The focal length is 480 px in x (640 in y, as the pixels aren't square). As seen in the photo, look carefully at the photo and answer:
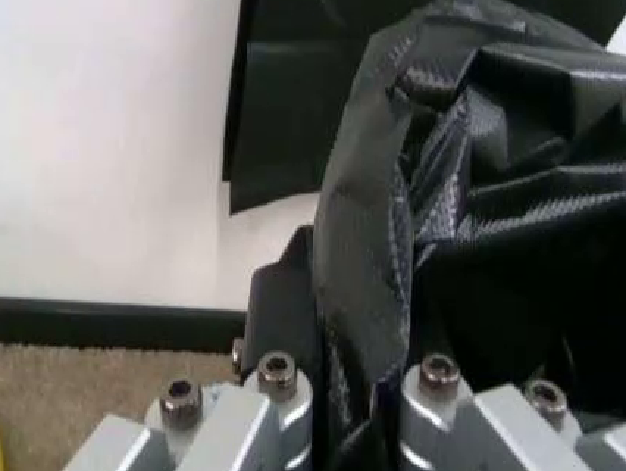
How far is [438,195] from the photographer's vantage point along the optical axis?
115mm

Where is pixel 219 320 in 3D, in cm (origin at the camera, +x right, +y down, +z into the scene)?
(-10.9, 7.4, 55.0)

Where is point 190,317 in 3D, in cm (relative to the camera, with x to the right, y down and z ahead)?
(-14.1, 7.0, 53.7)

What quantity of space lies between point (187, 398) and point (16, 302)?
47.6 cm

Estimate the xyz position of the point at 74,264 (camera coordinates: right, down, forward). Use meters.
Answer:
(-0.240, 0.022, 0.465)

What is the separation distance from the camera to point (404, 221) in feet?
0.338

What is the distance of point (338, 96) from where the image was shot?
0.397 meters

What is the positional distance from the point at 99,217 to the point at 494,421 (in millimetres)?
437

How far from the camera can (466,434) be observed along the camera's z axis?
78 millimetres

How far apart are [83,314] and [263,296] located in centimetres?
45.4

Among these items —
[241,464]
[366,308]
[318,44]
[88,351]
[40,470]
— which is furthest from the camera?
[88,351]

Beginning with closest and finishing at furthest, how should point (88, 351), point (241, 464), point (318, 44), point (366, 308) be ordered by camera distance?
point (241, 464) < point (366, 308) < point (318, 44) < point (88, 351)

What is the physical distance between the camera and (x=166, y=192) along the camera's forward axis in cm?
44.6

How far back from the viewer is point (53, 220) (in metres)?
0.431

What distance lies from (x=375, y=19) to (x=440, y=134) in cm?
27.7

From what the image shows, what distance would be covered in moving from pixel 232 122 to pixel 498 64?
0.997ft

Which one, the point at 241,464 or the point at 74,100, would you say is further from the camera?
the point at 74,100

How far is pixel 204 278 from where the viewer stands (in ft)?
1.697

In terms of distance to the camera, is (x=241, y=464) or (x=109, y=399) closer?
(x=241, y=464)

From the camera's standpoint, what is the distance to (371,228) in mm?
104

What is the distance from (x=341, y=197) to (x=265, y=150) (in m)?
0.288

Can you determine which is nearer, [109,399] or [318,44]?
[318,44]

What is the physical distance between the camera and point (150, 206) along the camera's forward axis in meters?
0.451
